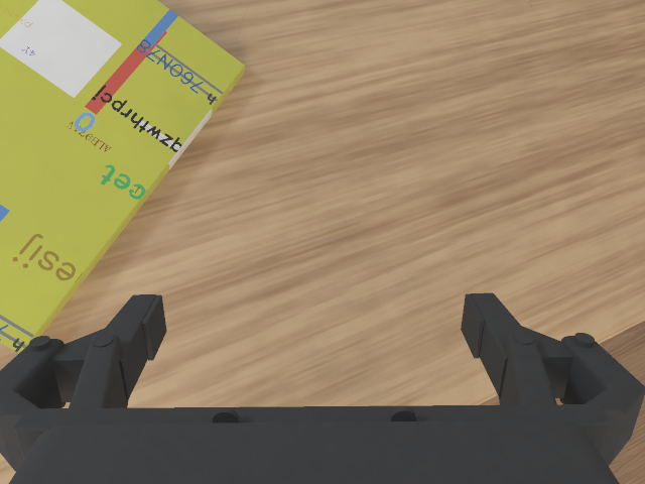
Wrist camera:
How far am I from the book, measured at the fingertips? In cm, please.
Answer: approximately 20.9 cm
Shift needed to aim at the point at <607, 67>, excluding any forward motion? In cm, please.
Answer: right: 24.8 cm, up: 3.8 cm
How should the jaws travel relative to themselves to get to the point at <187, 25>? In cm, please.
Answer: left: 7.8 cm, up: 7.3 cm, forward: 21.9 cm
